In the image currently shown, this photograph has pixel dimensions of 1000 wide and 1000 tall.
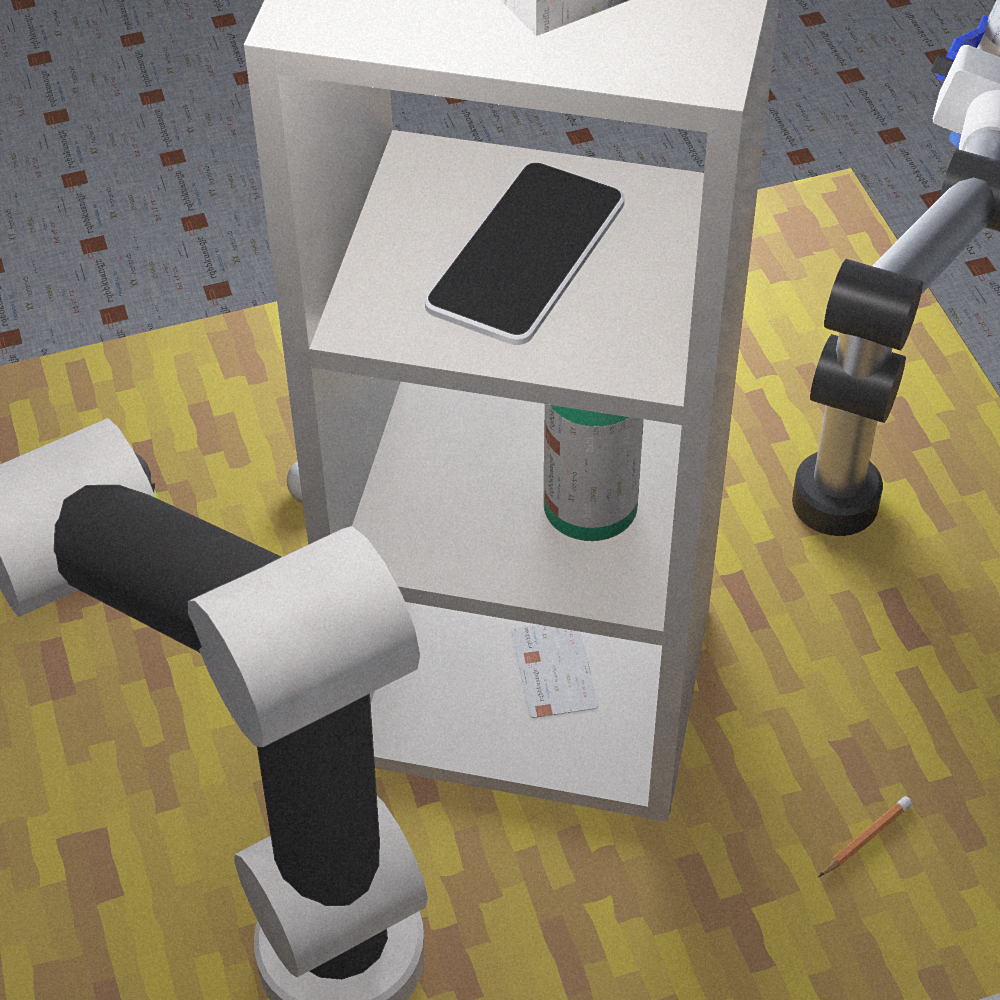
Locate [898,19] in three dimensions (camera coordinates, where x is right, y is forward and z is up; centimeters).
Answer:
(64.5, 335.9, 77.8)

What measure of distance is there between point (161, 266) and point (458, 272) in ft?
5.952

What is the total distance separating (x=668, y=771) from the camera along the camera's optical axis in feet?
4.940

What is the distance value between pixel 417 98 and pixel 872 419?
1.759 metres

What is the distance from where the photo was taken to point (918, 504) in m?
1.754

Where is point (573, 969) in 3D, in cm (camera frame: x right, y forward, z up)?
(5.3, 148.3, -33.5)

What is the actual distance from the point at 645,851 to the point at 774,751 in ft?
0.443

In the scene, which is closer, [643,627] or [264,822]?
[643,627]

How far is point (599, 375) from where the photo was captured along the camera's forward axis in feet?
4.011

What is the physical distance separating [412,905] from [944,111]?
87.4 centimetres

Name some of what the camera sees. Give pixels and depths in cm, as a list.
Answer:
- pencil (868, 834): 154.2 cm
- phone (525, 253): 127.7 cm

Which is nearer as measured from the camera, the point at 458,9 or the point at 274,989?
the point at 458,9

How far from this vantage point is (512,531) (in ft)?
4.702

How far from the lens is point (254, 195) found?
310.4 cm

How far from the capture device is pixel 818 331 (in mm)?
1884

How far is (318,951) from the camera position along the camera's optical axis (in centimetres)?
136.6

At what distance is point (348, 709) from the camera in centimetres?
118.5

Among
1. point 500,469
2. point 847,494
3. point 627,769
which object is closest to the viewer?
point 500,469
